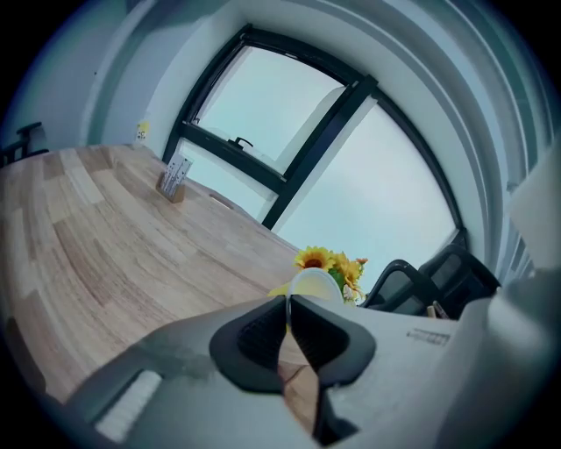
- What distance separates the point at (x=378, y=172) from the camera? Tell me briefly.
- That's 28.5 inches.
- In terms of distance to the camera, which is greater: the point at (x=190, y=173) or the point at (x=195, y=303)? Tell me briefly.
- The point at (x=190, y=173) is the more distant one.
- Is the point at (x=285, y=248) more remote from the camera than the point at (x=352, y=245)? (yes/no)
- No
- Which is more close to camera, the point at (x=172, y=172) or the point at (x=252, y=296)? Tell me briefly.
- The point at (x=252, y=296) is closest.
